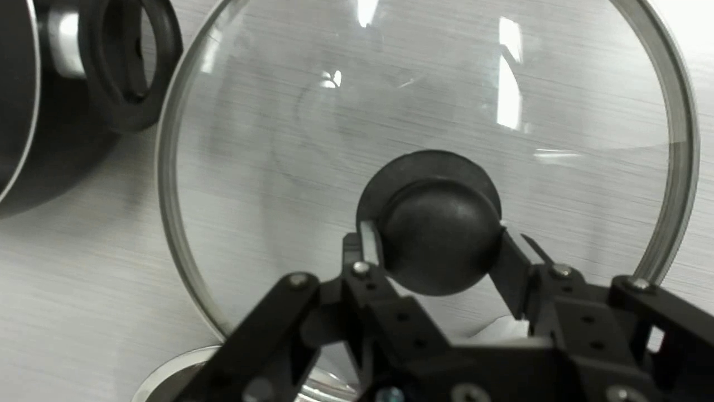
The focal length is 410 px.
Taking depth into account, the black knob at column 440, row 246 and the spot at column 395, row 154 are 14.2 centimeters apart.
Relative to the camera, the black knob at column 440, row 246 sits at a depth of 14.4 centimeters.
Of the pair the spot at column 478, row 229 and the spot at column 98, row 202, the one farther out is the spot at column 98, row 202.
